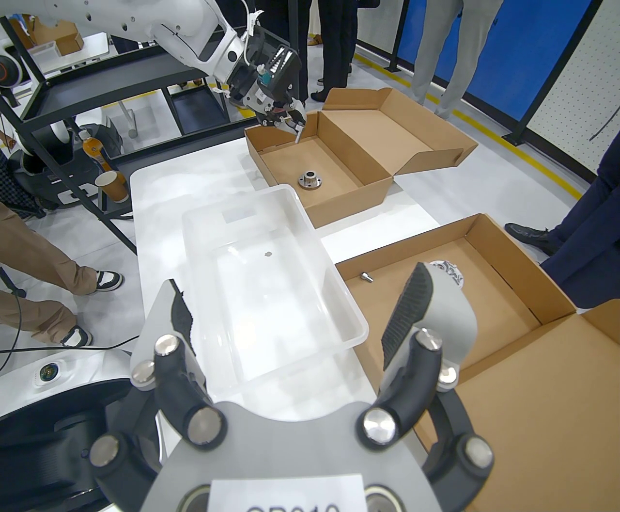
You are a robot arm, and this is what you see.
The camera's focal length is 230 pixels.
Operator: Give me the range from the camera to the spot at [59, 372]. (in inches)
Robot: 21.2 inches
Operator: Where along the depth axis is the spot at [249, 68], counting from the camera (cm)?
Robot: 36.2 centimeters
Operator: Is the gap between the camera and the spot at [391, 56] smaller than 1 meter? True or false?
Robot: false
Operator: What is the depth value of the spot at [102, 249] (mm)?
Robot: 1203 millimeters
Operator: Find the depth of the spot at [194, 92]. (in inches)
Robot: 74.6 inches
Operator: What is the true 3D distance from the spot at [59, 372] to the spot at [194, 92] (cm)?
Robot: 218.3 centimeters
